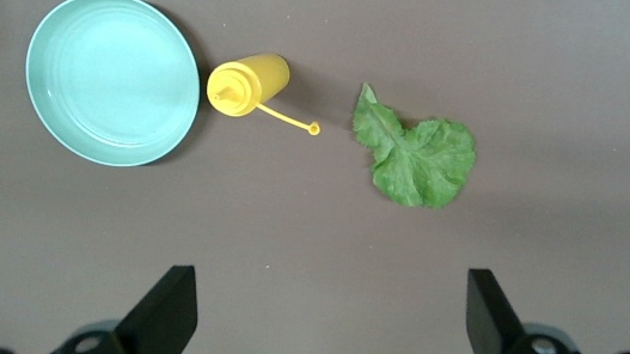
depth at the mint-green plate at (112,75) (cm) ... 53.9
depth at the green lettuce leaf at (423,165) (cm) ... 54.4
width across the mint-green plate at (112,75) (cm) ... 20.0
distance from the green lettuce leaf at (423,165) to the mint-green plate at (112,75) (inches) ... 14.9
